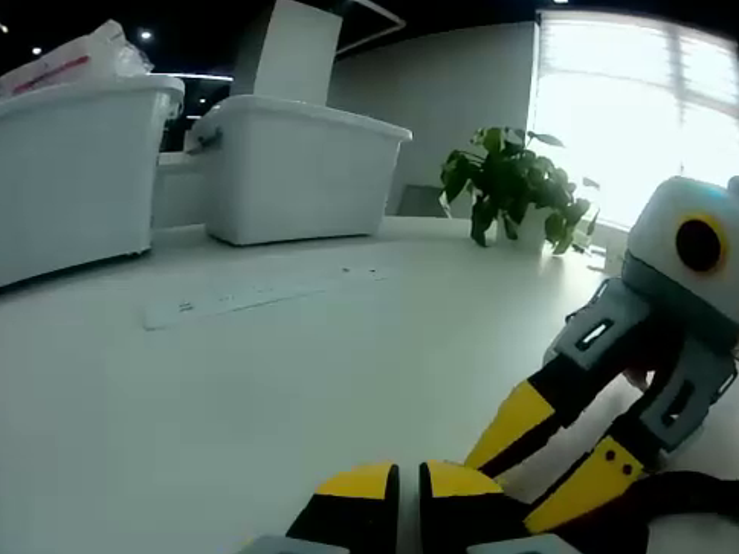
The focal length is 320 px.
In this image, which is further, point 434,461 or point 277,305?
point 277,305

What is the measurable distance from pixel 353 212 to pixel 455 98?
97.95 inches

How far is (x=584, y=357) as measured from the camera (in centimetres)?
11.1

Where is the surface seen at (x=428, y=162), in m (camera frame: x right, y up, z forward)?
(0.510, 1.052, 2.789)

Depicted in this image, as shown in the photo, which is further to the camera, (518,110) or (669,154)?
(518,110)

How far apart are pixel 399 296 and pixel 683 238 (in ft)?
0.88

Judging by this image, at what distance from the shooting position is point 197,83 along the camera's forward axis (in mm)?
3756

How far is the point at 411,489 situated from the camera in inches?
4.21

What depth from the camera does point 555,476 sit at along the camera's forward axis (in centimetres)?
10.7

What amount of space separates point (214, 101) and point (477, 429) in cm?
544.9

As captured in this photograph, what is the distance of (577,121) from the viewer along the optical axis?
1772 millimetres

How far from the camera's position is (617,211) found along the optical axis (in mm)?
1653

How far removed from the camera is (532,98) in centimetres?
197.8

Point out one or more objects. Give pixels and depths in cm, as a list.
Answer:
- plant (515, 194): 69.6 cm

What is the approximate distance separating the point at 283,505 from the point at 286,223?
49.1 centimetres

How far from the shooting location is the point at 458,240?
77.6cm

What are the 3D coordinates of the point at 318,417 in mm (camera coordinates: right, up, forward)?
(-27, -68, 148)

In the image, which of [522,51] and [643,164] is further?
[522,51]
